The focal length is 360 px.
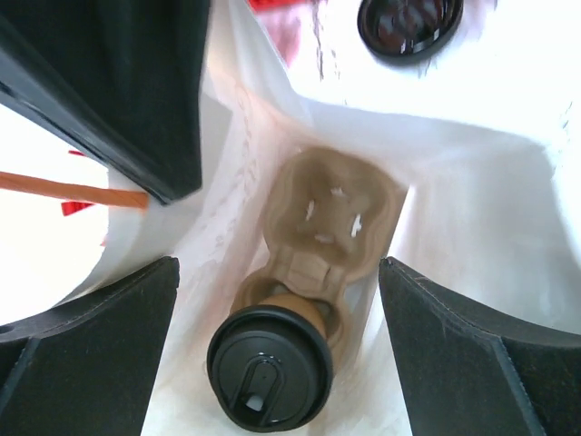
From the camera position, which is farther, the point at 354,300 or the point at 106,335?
the point at 354,300

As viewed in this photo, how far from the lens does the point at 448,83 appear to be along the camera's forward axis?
1.063 feet

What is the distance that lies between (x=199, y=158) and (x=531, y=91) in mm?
310

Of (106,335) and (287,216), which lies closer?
(106,335)

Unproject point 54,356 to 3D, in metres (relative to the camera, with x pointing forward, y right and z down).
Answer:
(0.073, -0.049, 0.028)

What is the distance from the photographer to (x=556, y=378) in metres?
0.051

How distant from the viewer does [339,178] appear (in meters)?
0.280

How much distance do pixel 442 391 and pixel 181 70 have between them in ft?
0.351

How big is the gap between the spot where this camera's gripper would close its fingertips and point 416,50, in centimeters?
26.9

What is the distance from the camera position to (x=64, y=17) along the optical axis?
0.063 meters

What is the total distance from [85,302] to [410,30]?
341 millimetres

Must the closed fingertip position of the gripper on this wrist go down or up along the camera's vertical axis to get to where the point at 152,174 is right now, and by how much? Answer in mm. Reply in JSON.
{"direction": "up", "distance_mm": 31}

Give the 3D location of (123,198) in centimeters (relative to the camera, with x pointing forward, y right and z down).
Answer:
(9.9, -4.8, -0.7)

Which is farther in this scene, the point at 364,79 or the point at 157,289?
the point at 364,79

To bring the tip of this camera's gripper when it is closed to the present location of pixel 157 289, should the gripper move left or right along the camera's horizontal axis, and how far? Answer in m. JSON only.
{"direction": "left", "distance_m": 0.042}

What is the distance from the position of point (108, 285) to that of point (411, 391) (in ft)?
0.332

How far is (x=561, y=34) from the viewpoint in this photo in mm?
292

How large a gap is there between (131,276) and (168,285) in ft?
0.067

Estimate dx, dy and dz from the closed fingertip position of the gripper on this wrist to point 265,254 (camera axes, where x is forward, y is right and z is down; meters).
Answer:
(0.143, -0.016, 0.008)

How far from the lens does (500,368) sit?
64 mm

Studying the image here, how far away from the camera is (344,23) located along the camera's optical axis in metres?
0.374

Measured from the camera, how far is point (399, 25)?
325 mm

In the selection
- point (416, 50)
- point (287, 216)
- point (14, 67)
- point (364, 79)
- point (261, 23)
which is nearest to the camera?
point (14, 67)

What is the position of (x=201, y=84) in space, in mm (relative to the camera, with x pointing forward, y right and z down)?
(99, -26, -39)

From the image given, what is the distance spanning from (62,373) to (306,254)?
0.730 feet

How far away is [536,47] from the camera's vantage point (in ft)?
0.976

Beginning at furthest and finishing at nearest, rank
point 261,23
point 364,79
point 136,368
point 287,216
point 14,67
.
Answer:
point 261,23, point 364,79, point 287,216, point 136,368, point 14,67
